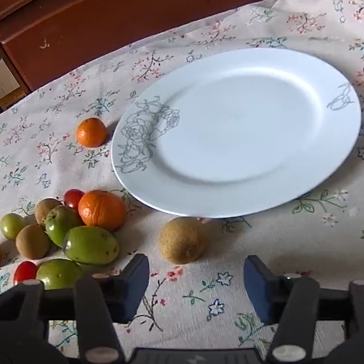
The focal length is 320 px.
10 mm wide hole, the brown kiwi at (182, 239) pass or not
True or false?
False.
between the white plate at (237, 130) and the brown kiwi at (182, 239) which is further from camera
The white plate.
